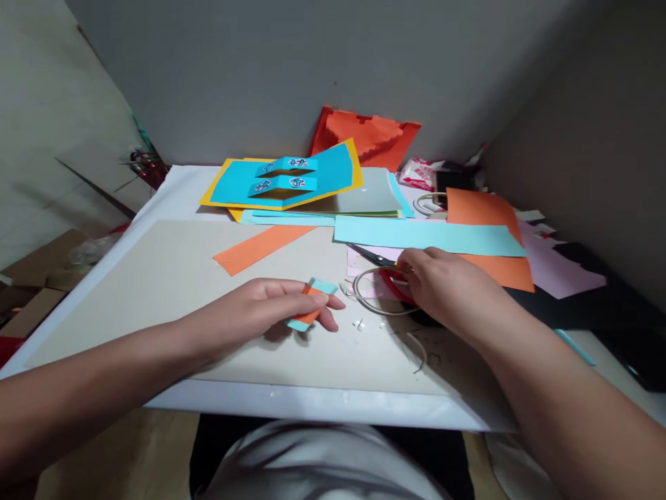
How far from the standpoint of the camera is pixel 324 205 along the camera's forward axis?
1.316 ft

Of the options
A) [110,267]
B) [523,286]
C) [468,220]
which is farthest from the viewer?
[468,220]

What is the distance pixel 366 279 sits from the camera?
299 millimetres

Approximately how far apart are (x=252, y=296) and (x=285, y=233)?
197 mm

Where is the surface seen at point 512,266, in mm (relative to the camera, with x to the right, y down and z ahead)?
(249, 32, 348)

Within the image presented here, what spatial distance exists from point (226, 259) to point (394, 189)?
1.272 ft

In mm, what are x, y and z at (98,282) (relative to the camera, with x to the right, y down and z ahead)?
(-307, 57, 239)

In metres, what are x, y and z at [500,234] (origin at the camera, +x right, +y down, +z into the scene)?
(0.262, -0.034, 0.390)

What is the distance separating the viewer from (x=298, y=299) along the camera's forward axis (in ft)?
0.522

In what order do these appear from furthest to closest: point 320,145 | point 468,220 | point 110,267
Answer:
point 320,145 > point 468,220 > point 110,267

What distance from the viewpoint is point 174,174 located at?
47.5cm

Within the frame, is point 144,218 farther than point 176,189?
No

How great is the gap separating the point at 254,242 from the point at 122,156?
1.705 m

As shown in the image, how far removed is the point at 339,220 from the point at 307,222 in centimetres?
5.7

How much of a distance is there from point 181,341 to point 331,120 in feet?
1.750

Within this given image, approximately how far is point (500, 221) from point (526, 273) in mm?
128

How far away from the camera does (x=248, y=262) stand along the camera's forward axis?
0.959ft

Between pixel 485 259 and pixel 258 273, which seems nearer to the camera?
pixel 258 273

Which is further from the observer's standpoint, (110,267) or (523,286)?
(523,286)

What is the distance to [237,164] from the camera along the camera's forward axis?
450mm

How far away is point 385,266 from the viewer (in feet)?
1.057

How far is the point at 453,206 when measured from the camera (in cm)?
43.8

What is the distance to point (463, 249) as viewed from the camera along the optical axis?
0.357m
